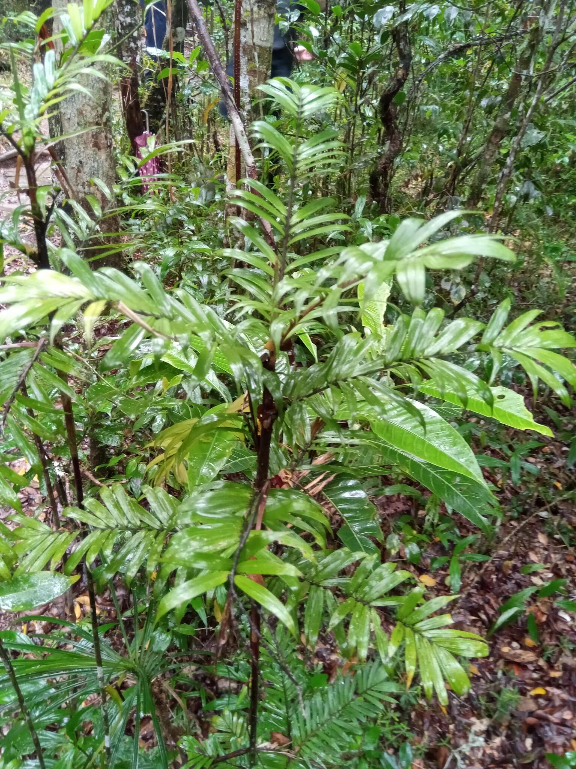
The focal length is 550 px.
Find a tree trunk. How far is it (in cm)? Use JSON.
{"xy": [391, 123], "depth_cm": 226.7}
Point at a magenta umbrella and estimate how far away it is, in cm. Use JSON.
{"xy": [150, 164], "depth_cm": 257.3}
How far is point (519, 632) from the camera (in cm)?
182.5
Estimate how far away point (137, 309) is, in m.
0.72
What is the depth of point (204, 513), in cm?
84.3
